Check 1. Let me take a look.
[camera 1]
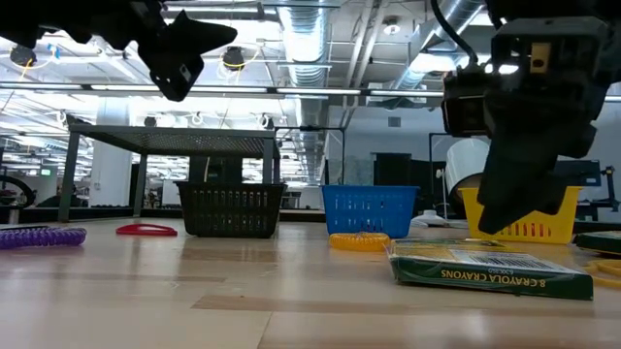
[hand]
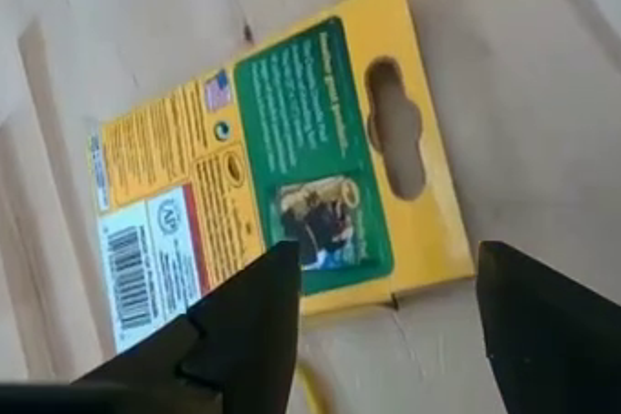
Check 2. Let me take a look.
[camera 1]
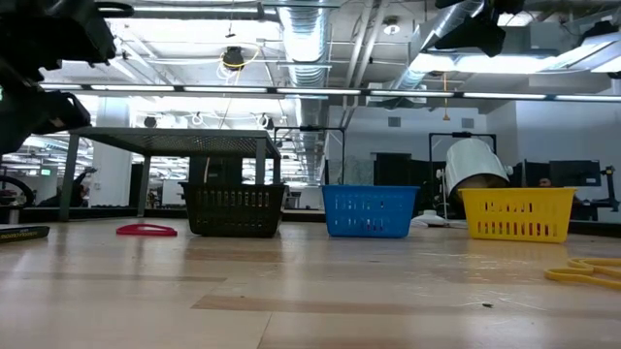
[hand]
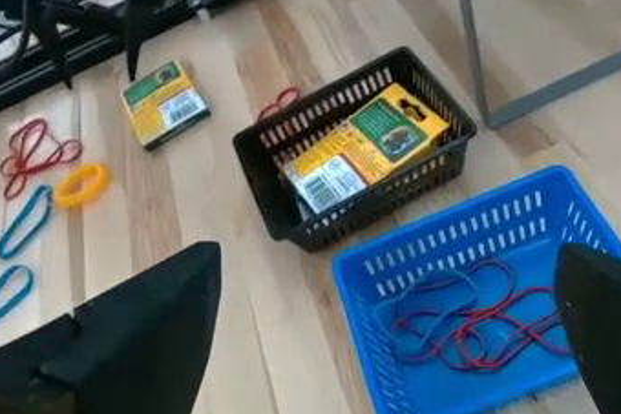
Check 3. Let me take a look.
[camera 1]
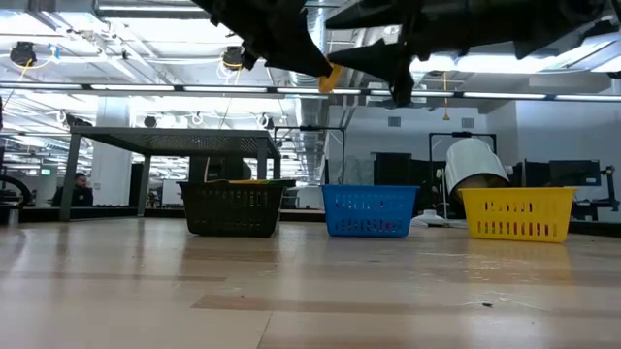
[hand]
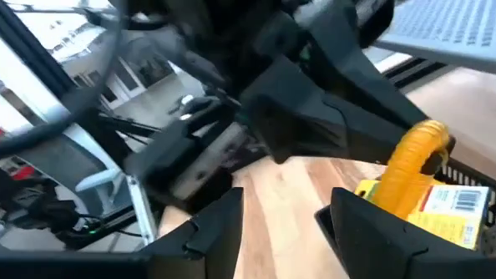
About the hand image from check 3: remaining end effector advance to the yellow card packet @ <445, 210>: 0.101 meters
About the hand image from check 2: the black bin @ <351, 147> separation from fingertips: 0.337 meters
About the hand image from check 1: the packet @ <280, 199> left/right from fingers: Left by 0.023 meters
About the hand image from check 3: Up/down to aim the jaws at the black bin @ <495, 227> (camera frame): Down
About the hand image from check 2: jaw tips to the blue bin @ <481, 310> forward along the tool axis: 0.217 meters
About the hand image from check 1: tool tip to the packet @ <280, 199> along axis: 0.034 meters
